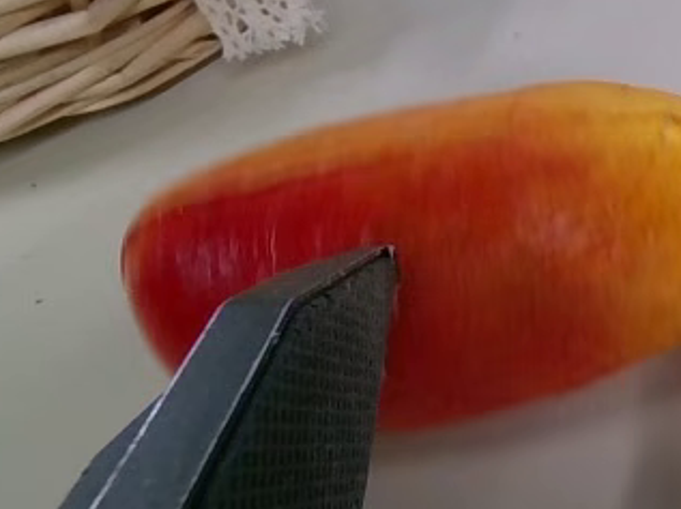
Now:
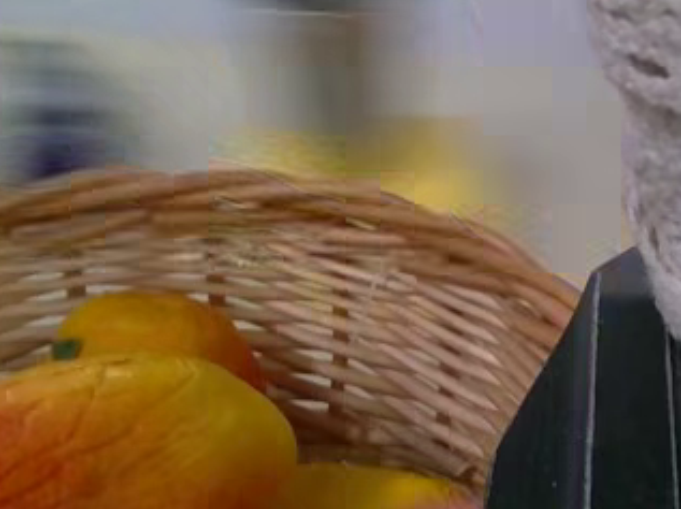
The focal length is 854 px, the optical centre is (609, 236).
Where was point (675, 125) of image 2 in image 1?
moved
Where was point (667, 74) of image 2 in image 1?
moved
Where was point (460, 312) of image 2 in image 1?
out of view
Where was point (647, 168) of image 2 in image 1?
moved
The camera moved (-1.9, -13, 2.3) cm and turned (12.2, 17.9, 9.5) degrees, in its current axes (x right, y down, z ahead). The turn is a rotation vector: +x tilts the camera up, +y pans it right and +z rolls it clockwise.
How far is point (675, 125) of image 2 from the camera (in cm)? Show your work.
Match in image 1: it moved, so can't triangulate
Depth ≈ 6.4 cm
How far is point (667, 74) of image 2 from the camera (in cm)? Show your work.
Match in image 1: it moved, so can't triangulate
Depth ≈ 6.3 cm
